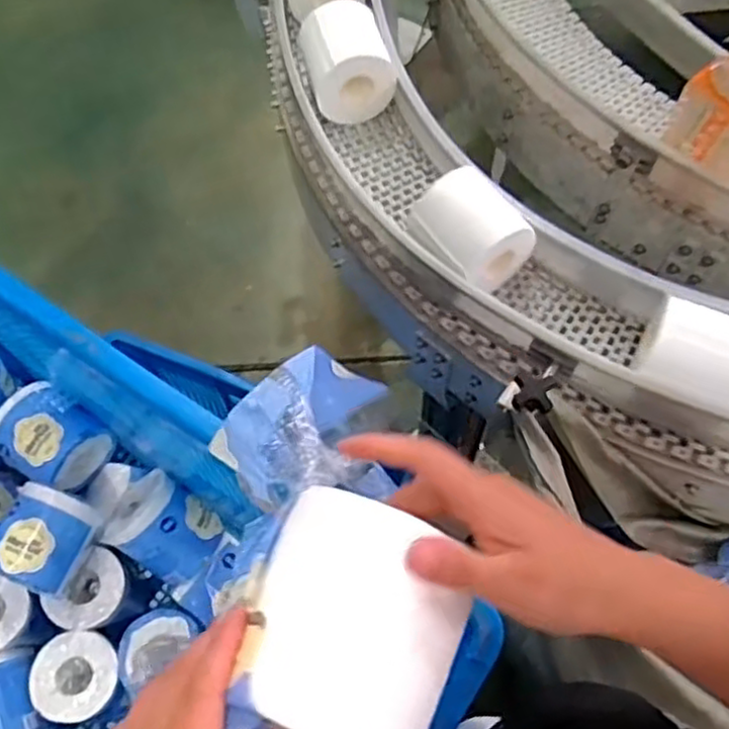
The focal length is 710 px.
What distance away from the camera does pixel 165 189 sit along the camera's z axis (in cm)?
192.6

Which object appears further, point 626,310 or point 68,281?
point 68,281

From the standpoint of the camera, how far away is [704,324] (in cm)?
72.2

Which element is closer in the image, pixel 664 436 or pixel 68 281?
pixel 664 436

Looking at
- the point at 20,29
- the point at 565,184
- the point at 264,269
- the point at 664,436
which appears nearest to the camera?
the point at 664,436

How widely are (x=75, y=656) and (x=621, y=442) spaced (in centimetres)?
69.1

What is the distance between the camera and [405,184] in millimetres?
934

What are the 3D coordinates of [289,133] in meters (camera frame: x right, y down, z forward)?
(-0.102, -0.313, 0.991)

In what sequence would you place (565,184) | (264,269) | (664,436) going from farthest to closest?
(264,269) > (565,184) > (664,436)

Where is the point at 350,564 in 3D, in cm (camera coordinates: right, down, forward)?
(-0.7, 9.4, 32.7)

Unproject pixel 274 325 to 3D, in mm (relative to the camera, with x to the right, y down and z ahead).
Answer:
(-238, -101, 1891)

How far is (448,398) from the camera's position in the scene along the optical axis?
0.951 m

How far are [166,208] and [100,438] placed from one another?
1136mm

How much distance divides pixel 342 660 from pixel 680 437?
0.582 meters

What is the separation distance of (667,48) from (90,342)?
0.899 metres

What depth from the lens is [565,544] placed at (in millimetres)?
321

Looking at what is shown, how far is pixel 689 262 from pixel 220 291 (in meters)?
1.260

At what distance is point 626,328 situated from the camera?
2.728 ft

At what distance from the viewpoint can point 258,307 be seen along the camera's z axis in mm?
1890

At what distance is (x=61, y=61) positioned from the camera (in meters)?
2.239

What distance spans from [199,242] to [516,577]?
1.721 metres

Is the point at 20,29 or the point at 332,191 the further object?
the point at 20,29

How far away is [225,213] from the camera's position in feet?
6.082
